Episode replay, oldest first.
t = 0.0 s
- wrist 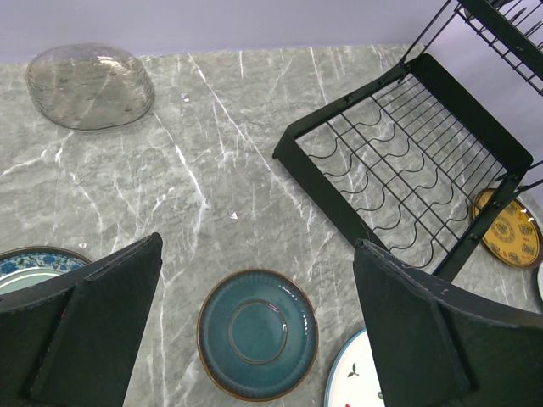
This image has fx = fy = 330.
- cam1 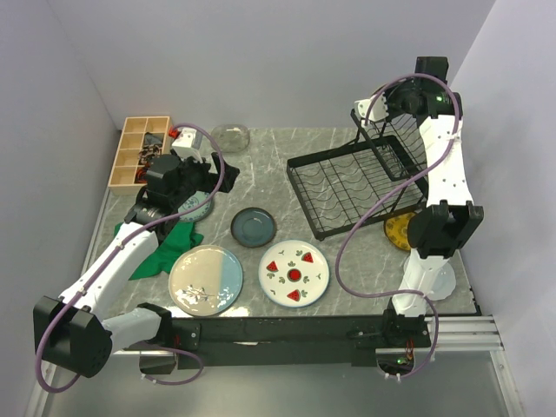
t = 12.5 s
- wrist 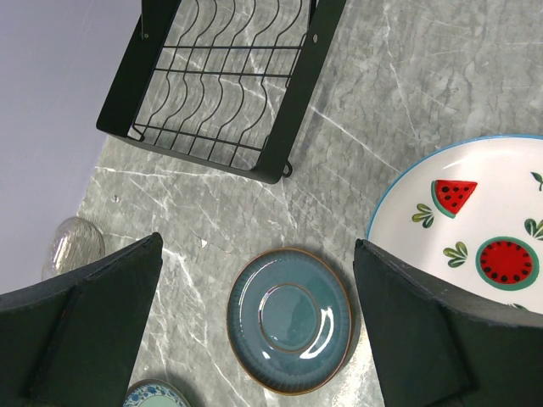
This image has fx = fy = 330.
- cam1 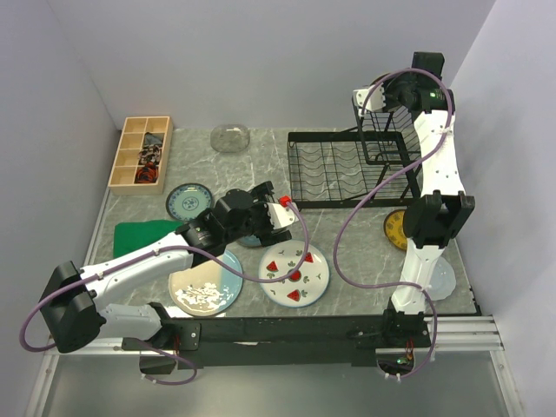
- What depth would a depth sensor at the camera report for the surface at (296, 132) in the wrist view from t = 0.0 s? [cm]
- around 44.7 cm
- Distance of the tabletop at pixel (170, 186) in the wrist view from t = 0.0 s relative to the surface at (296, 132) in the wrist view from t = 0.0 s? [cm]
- around 18.1 cm
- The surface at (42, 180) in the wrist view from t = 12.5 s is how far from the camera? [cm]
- around 51.7 cm
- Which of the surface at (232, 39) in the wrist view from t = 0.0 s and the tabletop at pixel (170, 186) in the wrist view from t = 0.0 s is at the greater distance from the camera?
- the surface at (232, 39) in the wrist view from t = 0.0 s
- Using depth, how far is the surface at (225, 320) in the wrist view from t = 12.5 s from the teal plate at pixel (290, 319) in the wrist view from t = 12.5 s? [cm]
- around 8.5 cm
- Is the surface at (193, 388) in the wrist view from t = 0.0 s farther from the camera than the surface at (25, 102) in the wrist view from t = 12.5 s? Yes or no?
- no
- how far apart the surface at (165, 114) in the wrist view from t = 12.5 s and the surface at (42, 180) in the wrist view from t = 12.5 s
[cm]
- around 22.5 cm
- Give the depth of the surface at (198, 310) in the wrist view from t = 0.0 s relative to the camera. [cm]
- around 37.2 cm
